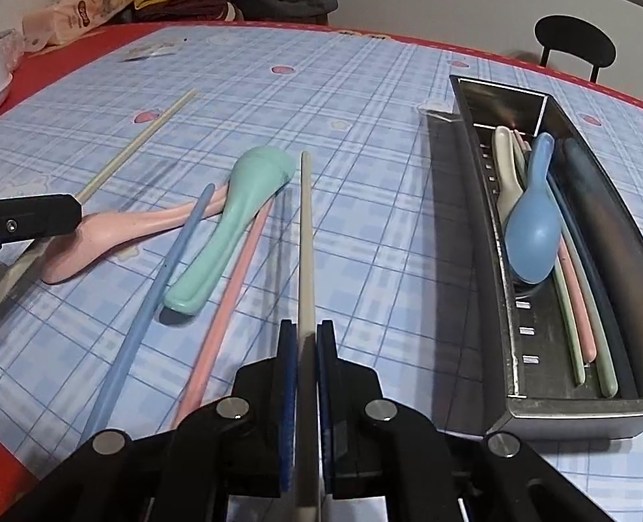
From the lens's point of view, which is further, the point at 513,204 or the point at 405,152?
the point at 405,152

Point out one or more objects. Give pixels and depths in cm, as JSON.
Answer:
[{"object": "blue chopstick", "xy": [150, 309], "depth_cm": 18.0}, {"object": "green spoon", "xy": [234, 225], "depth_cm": 21.1}, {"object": "blue spoon", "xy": [534, 225], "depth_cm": 19.1}, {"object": "black chair", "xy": [572, 47], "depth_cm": 83.1}, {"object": "pink chopstick", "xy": [223, 316], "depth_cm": 17.7}, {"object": "steel tray", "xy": [599, 401], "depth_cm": 10.4}]

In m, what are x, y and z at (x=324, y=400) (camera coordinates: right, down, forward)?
(0.001, 0.033, 0.090)

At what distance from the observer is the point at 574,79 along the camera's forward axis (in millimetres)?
464

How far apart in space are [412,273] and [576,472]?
12.8 cm

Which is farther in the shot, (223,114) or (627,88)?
(627,88)

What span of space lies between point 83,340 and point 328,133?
0.23 m

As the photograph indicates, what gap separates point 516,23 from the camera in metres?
0.99

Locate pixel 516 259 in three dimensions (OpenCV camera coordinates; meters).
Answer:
(0.100, 0.001, 0.189)

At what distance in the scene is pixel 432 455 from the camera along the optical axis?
69 mm

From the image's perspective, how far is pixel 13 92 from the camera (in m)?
0.41

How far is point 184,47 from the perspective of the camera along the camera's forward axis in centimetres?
48.3

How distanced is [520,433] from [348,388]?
8.2 centimetres

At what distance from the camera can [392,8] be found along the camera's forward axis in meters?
1.09

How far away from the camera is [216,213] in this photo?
0.759 feet

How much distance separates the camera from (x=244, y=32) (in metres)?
0.54

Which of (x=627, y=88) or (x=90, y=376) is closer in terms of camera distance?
(x=90, y=376)

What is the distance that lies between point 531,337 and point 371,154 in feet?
0.56
